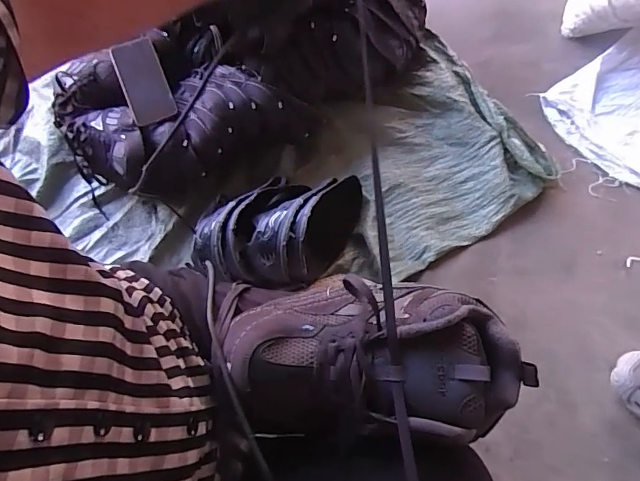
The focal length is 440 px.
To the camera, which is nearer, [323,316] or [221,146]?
[323,316]

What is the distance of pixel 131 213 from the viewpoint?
909 mm

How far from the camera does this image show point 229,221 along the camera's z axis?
742mm

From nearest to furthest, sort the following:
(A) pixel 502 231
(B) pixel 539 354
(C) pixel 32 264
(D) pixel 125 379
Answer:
(C) pixel 32 264
(D) pixel 125 379
(B) pixel 539 354
(A) pixel 502 231

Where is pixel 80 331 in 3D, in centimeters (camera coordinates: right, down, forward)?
(-13.3, 5.0, 24.6)

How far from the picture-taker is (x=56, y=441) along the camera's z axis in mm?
214

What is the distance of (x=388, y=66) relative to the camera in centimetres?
90.9

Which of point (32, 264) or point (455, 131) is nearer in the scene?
point (32, 264)

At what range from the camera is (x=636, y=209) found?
2.828 feet

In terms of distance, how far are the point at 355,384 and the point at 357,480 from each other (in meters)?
0.080

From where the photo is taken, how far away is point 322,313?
1.269 feet

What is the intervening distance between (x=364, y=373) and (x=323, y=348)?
3.9 cm

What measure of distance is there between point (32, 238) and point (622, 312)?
0.890m

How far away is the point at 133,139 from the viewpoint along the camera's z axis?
2.570 ft

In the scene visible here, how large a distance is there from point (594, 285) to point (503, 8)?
0.730m

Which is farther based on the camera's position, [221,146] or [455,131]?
[455,131]

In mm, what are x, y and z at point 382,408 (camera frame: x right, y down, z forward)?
(47, 128, 336)

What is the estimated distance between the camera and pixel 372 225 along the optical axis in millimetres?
837

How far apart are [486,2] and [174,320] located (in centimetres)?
113.7

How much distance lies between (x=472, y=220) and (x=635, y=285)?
1.005 ft

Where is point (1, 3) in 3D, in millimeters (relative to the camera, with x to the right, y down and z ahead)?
(-203, -150, 281)

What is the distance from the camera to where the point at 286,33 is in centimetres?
82.3

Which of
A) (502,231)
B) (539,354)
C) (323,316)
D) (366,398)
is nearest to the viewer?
(366,398)
